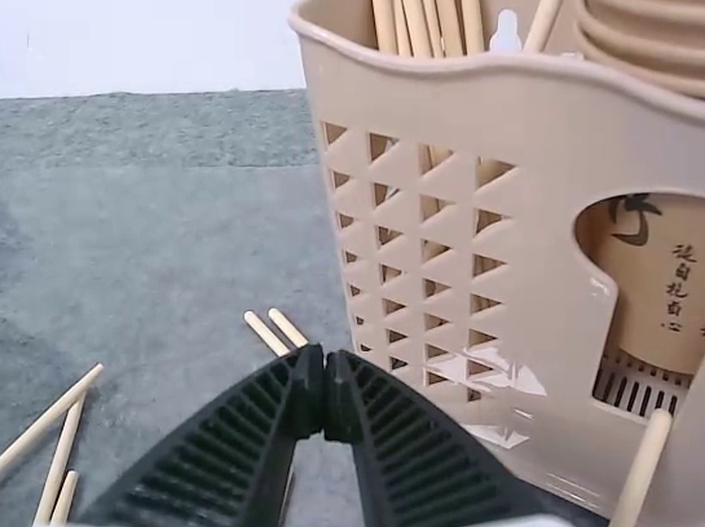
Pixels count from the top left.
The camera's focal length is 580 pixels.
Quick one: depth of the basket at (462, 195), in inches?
5.6 inches
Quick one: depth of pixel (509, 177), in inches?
5.2 inches
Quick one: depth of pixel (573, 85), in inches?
4.3 inches
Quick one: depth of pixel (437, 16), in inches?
6.6 inches
